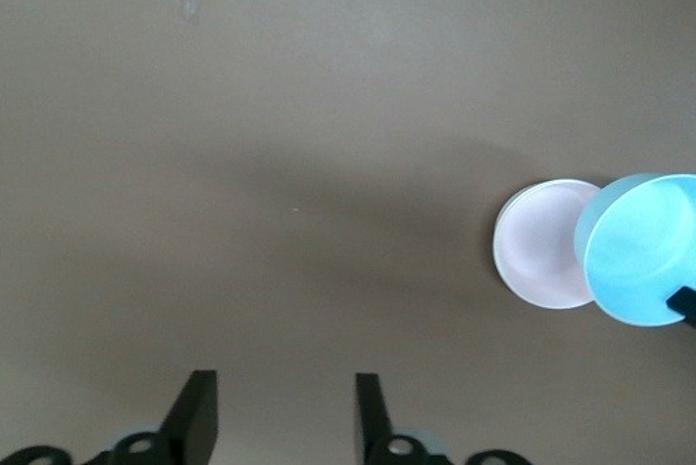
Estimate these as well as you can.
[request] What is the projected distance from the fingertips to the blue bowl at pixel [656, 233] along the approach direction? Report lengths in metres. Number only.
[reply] 0.309
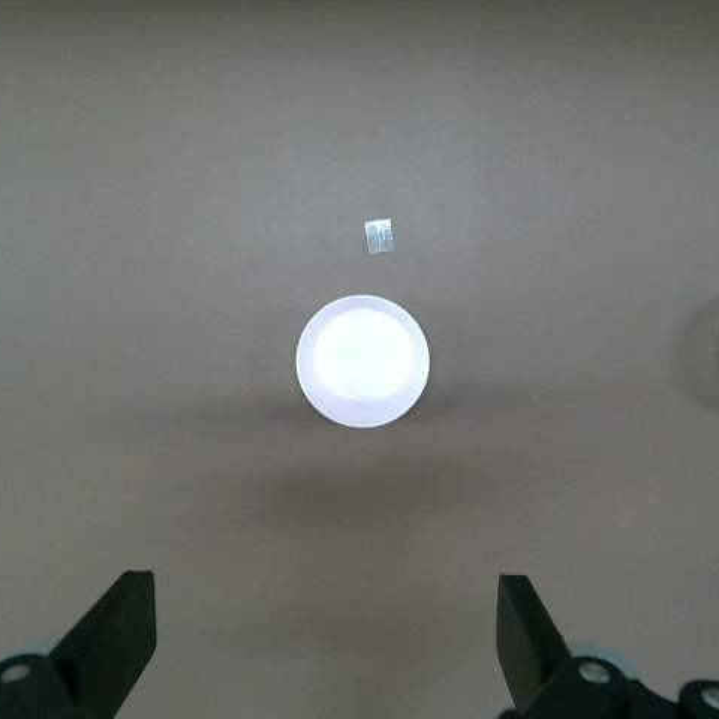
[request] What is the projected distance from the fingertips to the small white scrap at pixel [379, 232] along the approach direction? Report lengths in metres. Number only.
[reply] 0.400
